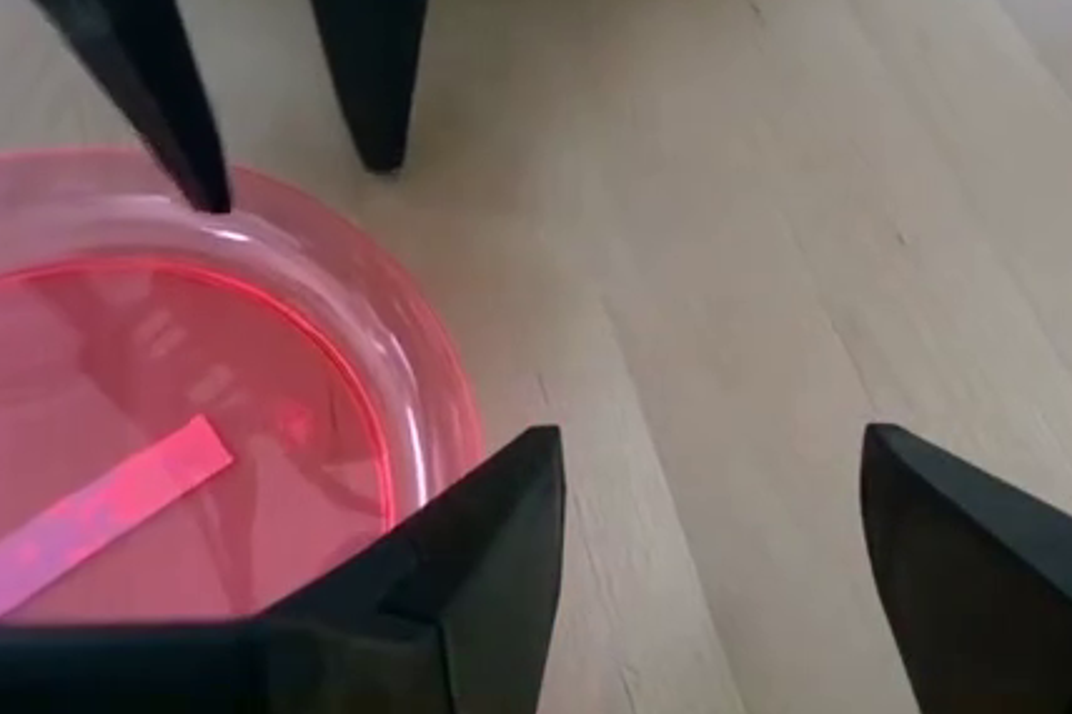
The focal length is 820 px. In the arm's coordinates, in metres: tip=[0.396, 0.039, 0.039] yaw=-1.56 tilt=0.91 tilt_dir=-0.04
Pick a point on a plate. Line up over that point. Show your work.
Plate: pixel (56, 417)
Spot straight below the gripper: (677, 575)
Error right in the picture: about -0.114 m
Error up in the picture: about 0.025 m
Picture right, in the arm's axes = (cos(yaw), sin(yaw)) = (cos(-1.56), sin(-1.56)) = (0.011, -1.000)
Picture up, in the arm's axes = (-sin(yaw), cos(yaw)) = (1.000, 0.011)
Move = error right * picture right + error up * picture up = -0.114 * (0.011, -1.000) + 0.025 * (1.000, 0.011) = (0.024, 0.114) m
New position = tip + move = (0.396, 0.039) + (0.024, 0.114) = (0.420, 0.153) m
Length of the move = sqrt(0.024^2 + 0.114^2) = 0.116 m
Lined up to begin with (within 0.02 m)? 0.116 >= 0.02, so no
